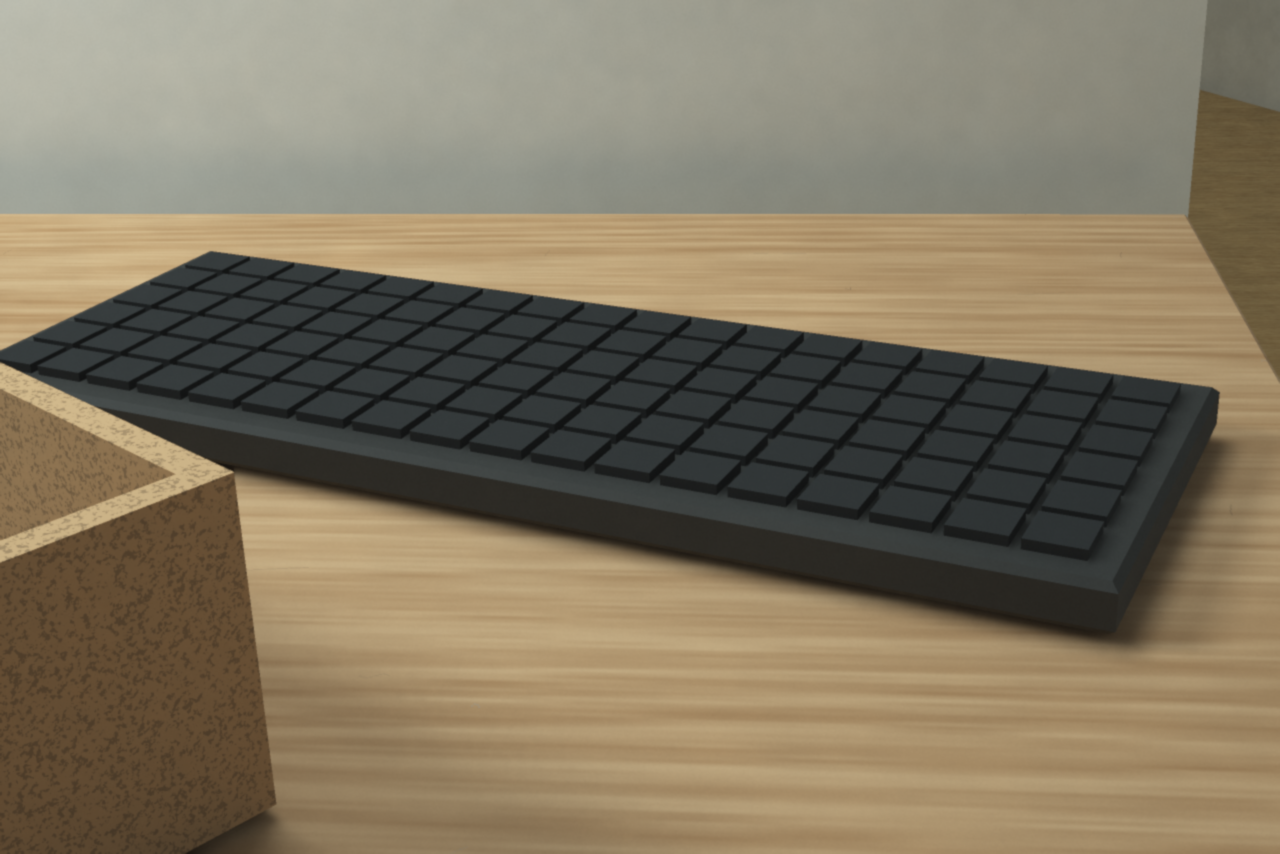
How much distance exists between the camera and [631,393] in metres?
0.535

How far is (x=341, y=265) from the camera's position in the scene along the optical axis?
0.711 meters

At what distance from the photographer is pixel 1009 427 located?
51.2 centimetres

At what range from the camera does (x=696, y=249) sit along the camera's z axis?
2.350ft

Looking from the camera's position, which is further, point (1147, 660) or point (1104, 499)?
point (1104, 499)

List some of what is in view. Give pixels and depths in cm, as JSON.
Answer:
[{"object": "keyboard", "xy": [657, 427], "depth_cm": 51.2}]

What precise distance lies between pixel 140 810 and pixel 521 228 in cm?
42.1

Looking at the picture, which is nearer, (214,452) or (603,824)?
(603,824)

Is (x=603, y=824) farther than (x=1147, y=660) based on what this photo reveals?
No

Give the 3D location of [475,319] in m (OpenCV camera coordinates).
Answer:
(-0.052, -0.034, 0.595)

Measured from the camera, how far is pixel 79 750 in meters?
0.344

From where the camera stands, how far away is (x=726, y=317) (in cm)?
64.6

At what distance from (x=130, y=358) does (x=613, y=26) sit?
297 millimetres

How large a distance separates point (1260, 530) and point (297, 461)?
0.856 ft

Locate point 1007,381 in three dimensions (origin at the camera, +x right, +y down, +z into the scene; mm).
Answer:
(105, -13, 535)

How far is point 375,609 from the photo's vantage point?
463 millimetres

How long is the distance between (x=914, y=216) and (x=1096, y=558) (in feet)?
1.071

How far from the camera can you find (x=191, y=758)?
364mm
